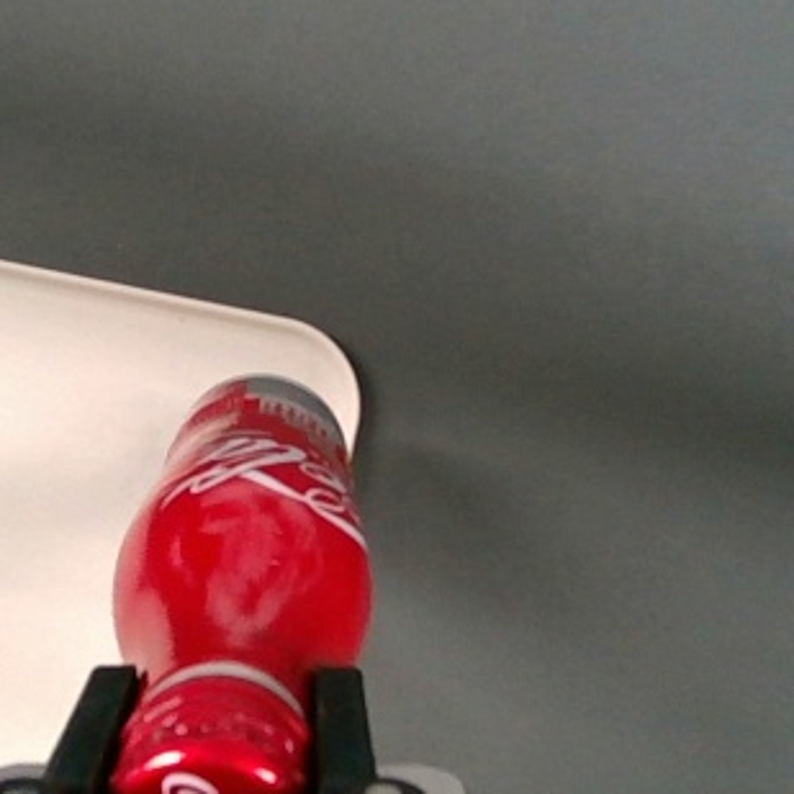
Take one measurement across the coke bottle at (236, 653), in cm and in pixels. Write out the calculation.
Actual size ≈ 3.7 cm
Endpoints: (122, 650), (358, 657)
Apparent size = √((358 - 122)² + (657 - 650)²) = 236 px
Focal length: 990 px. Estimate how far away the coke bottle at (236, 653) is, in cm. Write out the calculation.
Distance = focal length · actual size / apparent size = 990 · 3.7 / 236 = 15.5 cm
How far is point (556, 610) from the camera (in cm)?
39.0
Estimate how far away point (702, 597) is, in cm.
38.7
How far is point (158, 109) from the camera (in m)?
0.406
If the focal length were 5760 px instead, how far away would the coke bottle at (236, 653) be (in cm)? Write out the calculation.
Distance = focal length · actual size / apparent size = 5760 · 3.7 / 236 = 90.3 cm
